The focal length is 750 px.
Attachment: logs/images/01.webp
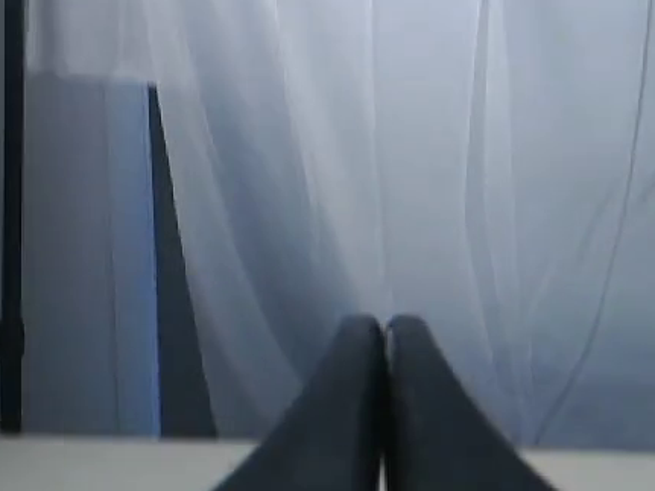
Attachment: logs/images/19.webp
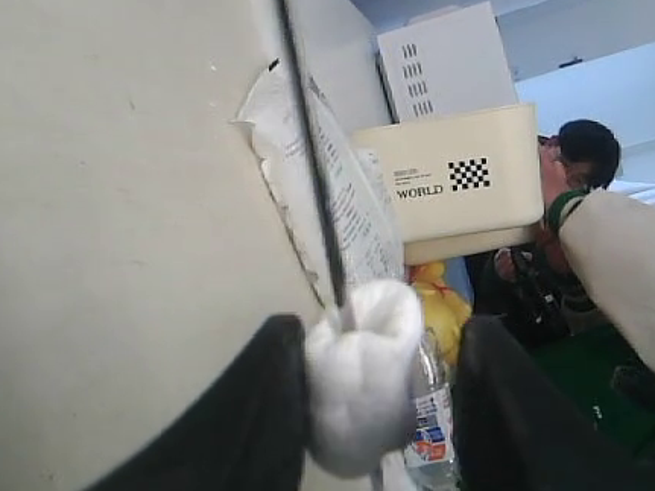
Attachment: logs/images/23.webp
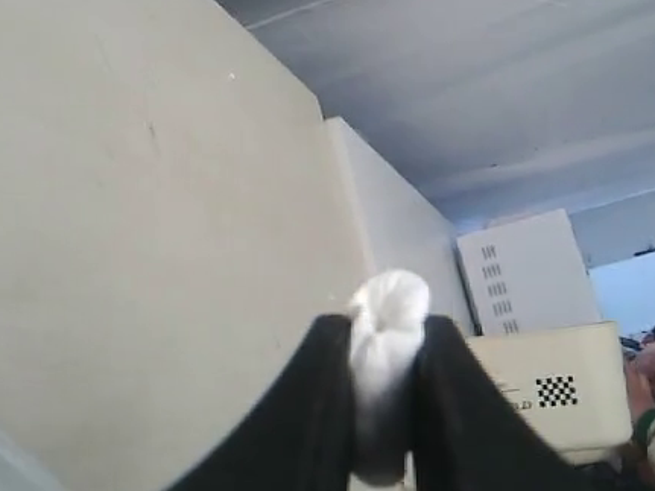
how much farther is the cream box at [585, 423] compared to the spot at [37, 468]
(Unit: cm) 61.8
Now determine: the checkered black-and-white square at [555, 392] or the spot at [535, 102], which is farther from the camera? spot at [535, 102]
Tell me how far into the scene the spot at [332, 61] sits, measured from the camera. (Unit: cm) 104.3
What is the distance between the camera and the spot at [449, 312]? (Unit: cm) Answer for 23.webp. 128.7
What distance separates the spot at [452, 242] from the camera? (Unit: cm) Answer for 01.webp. 80.1
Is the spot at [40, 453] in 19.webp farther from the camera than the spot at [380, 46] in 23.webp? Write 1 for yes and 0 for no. 0
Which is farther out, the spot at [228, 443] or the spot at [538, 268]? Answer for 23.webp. spot at [538, 268]
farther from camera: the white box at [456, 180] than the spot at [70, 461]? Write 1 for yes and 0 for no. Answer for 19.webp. 1
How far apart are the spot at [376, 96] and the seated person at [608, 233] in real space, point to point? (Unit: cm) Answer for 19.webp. 59.0
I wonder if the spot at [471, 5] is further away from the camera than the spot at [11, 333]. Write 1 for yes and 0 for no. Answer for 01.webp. 0
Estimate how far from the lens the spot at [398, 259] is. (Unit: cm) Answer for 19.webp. 79.1
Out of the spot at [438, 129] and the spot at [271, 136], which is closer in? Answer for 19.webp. spot at [271, 136]
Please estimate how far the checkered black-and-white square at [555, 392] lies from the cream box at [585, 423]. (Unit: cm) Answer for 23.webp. 4.8
